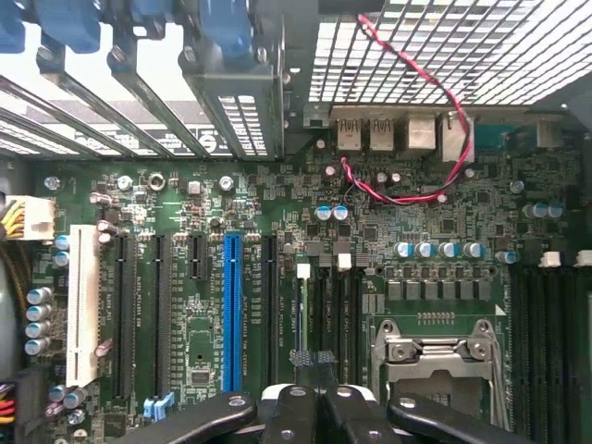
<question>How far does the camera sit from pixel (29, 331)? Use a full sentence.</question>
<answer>The depth of pixel (29, 331) is 19.6 cm.</answer>
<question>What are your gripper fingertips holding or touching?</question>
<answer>My fingertips are closed together at a thin, upright piece by the slots left of the metal-framed socket, but I can't tell for sure whether I'm gripping it.</answer>
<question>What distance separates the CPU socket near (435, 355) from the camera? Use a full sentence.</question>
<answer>From the viewpoint of this photo, the CPU socket near (435, 355) is 20.2 cm away.</answer>
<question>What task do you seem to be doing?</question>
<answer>I seem to be working on a computer's motherboard, probably inserting or removing a memory module.</answer>
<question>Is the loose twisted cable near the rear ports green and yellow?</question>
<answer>No, the loose twisted cable near the rear ports is red and black.</answer>
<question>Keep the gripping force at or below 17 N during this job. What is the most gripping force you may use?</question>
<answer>17 N</answer>
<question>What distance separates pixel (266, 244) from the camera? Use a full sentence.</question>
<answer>The depth of pixel (266, 244) is 20.2 cm.</answer>
